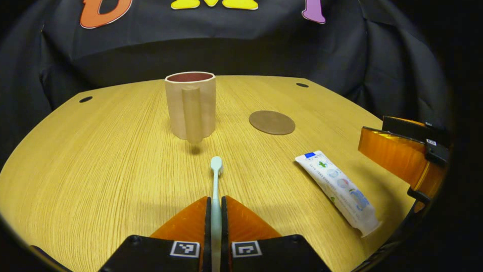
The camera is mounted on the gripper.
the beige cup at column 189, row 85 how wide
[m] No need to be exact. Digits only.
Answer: 0.07
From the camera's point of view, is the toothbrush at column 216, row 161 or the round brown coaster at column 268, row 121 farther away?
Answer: round brown coaster
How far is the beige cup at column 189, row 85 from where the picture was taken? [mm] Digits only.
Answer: 190
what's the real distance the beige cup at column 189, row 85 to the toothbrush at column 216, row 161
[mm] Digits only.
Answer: 110
